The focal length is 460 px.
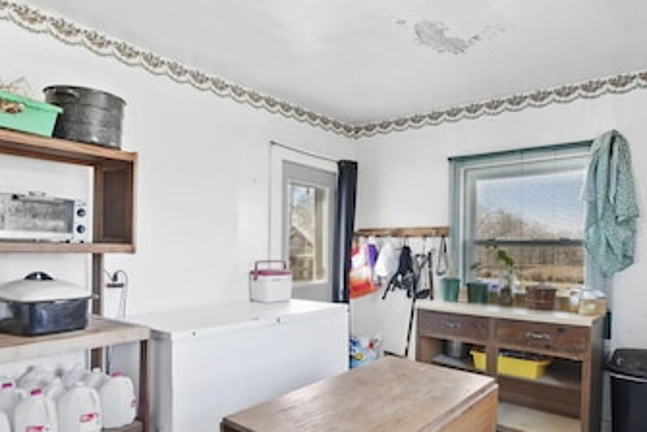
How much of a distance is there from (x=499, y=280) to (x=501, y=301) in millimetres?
165

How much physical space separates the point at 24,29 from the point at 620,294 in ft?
11.9

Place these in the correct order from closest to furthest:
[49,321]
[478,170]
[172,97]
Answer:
[49,321] < [172,97] < [478,170]

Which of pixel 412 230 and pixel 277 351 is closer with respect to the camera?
pixel 277 351

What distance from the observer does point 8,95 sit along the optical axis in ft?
5.97

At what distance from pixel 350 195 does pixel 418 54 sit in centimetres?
154

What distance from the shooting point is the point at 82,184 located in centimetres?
241

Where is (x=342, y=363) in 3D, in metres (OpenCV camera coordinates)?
(0.12, 0.97, 2.93)

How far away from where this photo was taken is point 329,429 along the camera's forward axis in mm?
1378

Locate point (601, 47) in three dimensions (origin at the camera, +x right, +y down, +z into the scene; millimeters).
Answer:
(1519, -908, 2599)

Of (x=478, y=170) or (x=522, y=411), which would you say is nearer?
(x=522, y=411)

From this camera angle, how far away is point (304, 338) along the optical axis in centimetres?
270

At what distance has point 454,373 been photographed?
1.92 m

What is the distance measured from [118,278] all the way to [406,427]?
1.79m

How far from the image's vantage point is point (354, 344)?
3.82m

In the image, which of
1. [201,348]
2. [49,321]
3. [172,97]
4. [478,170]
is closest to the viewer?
[49,321]

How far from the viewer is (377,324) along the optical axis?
3948mm

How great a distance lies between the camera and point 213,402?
221 cm

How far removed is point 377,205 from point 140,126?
210 cm

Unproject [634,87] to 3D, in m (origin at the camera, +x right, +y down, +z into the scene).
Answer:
(1.92, -0.78, 2.92)

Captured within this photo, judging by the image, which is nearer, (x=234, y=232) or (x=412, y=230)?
(x=234, y=232)

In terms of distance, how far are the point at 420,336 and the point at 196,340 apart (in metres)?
1.65

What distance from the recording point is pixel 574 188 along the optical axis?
3.17 meters
